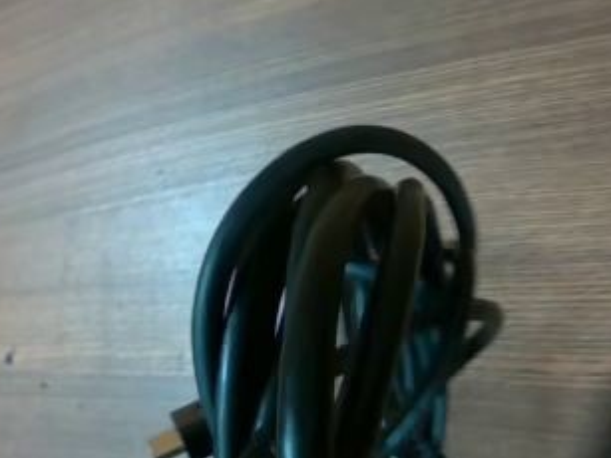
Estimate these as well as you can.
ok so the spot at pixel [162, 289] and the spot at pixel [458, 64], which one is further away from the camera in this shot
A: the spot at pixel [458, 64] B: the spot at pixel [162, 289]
B
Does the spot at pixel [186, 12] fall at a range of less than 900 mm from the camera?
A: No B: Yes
B
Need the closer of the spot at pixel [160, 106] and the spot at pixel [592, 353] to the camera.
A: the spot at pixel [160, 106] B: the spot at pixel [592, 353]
B
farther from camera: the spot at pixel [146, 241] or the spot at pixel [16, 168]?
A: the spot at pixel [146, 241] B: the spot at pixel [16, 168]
B
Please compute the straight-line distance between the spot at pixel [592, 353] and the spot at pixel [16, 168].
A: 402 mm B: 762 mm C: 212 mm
A
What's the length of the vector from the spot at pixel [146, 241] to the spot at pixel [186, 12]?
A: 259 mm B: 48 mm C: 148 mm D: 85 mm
C
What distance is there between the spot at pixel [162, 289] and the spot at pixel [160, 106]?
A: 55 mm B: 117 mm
B
